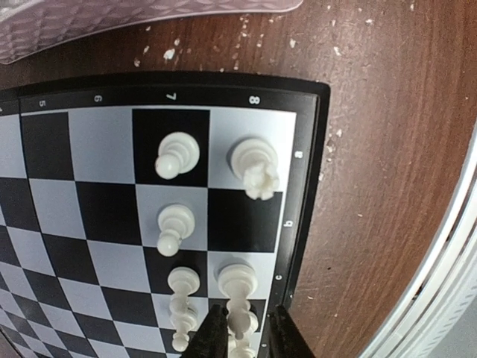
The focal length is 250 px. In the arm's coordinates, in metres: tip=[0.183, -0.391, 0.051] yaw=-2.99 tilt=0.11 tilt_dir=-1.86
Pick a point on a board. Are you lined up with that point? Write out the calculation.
Board: pixel (85, 291)
Where the gripper would land: (248, 316)
Offset right in the image ≈ -0.096 m
Offset up in the image ≈ -0.018 m, ignoring height (the point only appears above the landing spot because of the viewpoint)
Image right, in the arm's axes = (cos(yaw), sin(yaw)) = (cos(-2.99), sin(-2.99)) = (-0.989, -0.151)
Image up, in the arm's axes = (-sin(yaw), cos(yaw)) = (0.151, -0.989)
Move = offset right × image right + offset up × image up = -0.096 × (-0.989, -0.151) + (-0.018) × (0.151, -0.989) = (0.092, 0.032) m
Target = tip + move = (0.183, -0.391) + (0.092, 0.032) = (0.275, -0.359) m
Length of the move = √(0.092² + 0.032²) = 0.097 m
Lined up (within 0.02 m)? 0.097 ≥ 0.02, so no
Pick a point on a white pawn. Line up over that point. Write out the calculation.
White pawn: pixel (171, 158)
Where the gripper would land: (248, 316)
Offset right in the image ≈ -0.025 m
Offset up in the image ≈ 0.064 m
Image right, in the arm's axes = (cos(yaw), sin(yaw)) = (cos(-2.99), sin(-2.99)) = (-0.989, -0.151)
Image up, in the arm's axes = (-sin(yaw), cos(yaw)) = (0.151, -0.989)
Move = offset right × image right + offset up × image up = -0.025 × (-0.989, -0.151) + 0.064 × (0.151, -0.989) = (0.034, -0.060) m
Target = tip + move = (0.183, -0.391) + (0.034, -0.060) = (0.217, -0.451) m
Length of the move = √(0.034² + (-0.060)²) = 0.069 m
Lined up to begin with (within 0.02 m)? 0.069 ≥ 0.02, so no
